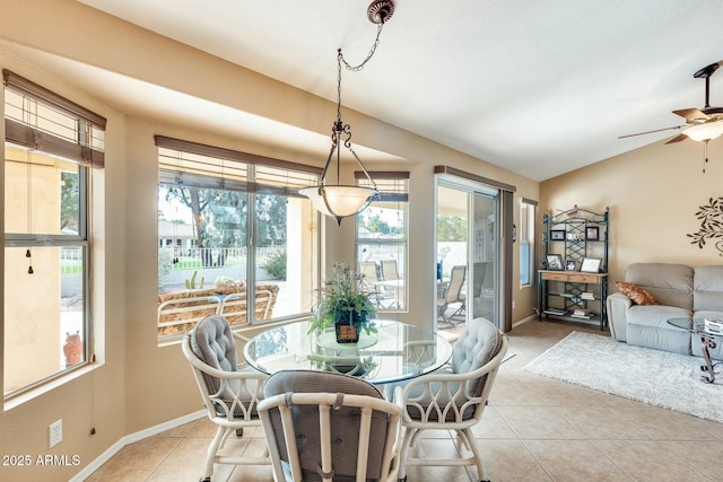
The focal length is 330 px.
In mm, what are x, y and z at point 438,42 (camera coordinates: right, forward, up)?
(506, 2133, 1299)

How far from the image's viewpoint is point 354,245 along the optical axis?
3.57 m

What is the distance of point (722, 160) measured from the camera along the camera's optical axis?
461 cm

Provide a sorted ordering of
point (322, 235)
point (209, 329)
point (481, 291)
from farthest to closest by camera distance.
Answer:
point (481, 291), point (322, 235), point (209, 329)

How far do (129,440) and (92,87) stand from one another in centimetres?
232

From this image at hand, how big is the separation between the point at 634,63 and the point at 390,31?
2194 millimetres

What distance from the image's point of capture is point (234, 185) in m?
2.83

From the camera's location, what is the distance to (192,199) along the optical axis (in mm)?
2664

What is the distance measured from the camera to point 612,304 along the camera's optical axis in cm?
464

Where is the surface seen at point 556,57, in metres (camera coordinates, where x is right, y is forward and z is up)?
(1.45, 2.43, 1.37)

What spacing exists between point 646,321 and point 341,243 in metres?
4.12

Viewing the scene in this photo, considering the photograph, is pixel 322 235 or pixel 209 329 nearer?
pixel 209 329

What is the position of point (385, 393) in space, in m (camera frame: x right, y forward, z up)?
(0.18, 2.35, -1.10)

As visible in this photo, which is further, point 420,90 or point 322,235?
point 322,235

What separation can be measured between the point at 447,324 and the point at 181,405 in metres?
3.48

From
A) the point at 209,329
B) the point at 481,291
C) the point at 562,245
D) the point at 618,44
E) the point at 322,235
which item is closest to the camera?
the point at 209,329

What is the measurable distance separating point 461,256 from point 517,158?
5.42 ft

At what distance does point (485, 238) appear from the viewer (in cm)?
502

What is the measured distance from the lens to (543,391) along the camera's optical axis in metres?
3.16

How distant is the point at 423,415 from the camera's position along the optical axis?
180 centimetres

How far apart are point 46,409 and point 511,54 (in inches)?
141

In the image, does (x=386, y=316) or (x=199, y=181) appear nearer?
(x=199, y=181)

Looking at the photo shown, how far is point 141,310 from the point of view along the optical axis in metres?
2.35
